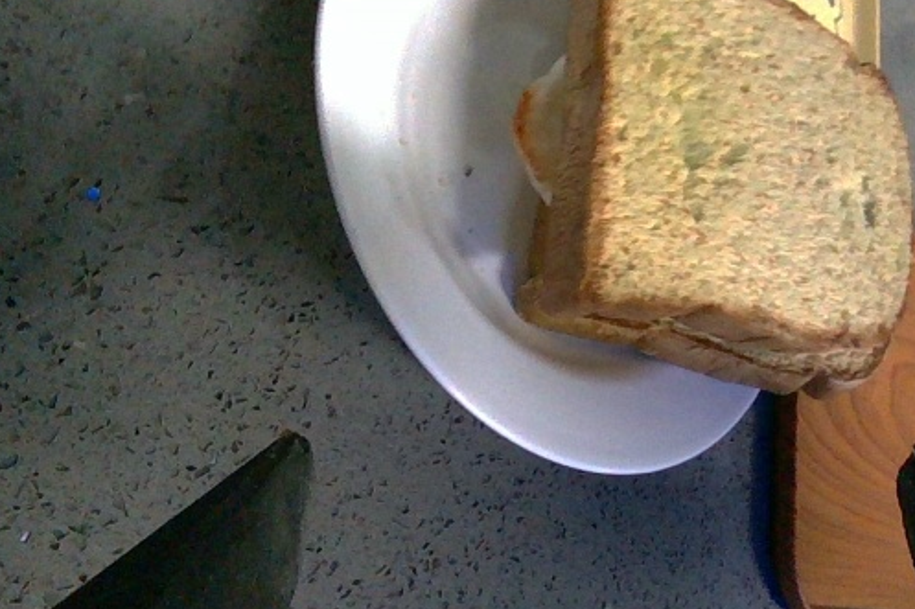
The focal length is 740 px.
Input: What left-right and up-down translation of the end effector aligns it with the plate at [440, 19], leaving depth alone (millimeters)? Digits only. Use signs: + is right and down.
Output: (-37, -35)
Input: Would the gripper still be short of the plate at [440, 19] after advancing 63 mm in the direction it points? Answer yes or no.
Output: yes
